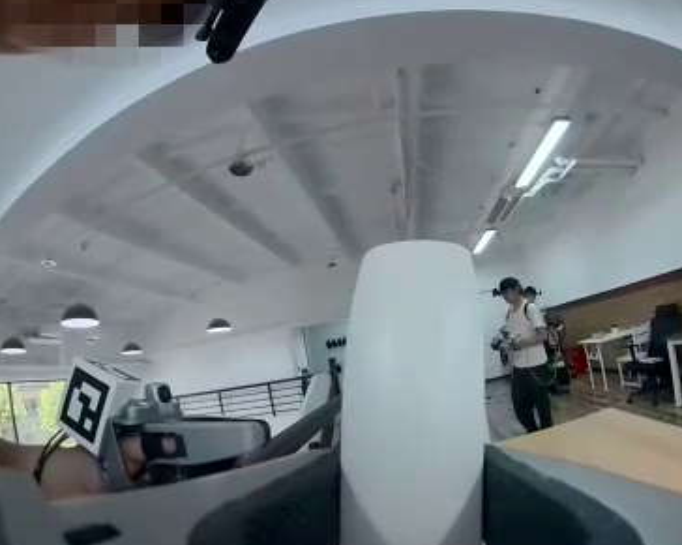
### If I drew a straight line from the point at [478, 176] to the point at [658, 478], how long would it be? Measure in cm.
414.9 centimetres

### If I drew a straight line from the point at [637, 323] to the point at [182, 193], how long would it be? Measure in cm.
647.3 centimetres

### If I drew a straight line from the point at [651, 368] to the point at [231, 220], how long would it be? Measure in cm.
598.2 centimetres

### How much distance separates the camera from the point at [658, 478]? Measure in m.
0.294 metres

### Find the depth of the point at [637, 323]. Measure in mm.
2463 millimetres

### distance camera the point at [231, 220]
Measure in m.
4.529 metres

